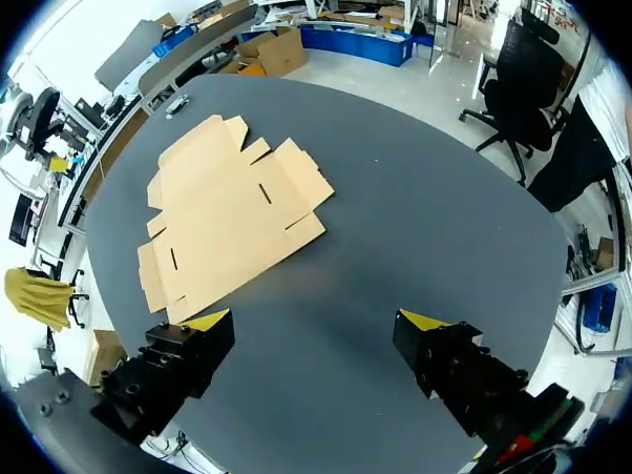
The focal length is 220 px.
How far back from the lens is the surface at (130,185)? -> It's roughly 0.422 m from the lens.
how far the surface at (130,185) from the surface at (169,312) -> About 0.386 m.
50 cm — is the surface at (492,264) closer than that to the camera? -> Yes
